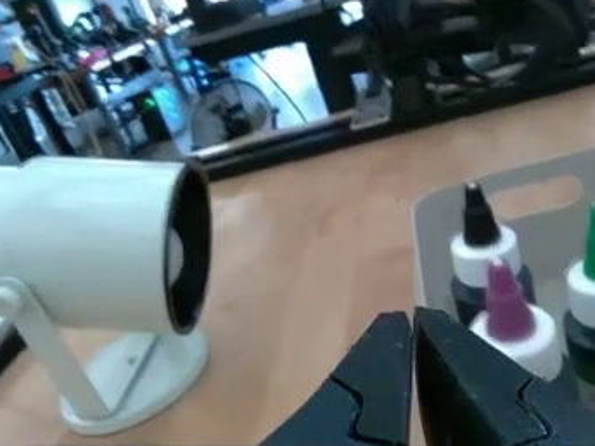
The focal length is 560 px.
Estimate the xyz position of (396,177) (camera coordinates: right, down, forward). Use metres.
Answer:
(0.104, -0.048, 0.577)

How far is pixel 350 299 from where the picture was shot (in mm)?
404

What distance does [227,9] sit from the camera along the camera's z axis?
1287 millimetres

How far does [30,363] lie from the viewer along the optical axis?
486 mm

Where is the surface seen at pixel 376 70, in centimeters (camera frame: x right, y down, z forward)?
(9.9, -19.1, 69.2)

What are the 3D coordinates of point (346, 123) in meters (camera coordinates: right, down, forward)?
(0.068, -0.135, 0.758)

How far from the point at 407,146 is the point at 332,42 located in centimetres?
52.7

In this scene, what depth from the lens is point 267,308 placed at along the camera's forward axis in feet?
1.426

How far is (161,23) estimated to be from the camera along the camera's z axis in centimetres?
457.3

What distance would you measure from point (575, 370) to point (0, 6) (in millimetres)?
5339

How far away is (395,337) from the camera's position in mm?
88

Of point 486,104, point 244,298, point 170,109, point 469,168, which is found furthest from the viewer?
point 170,109

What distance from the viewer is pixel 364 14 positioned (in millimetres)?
663

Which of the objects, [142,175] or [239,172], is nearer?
[142,175]

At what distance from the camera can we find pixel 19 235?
0.315 m

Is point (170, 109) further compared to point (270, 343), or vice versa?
point (170, 109)

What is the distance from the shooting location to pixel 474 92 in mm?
674

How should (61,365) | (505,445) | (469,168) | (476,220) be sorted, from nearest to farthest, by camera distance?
(505,445) → (476,220) → (61,365) → (469,168)

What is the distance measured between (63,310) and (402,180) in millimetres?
353

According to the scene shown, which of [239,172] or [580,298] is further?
[239,172]

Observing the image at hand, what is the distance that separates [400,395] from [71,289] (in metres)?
0.281

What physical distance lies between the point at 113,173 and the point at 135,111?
4.597 metres

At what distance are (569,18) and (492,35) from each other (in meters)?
0.057
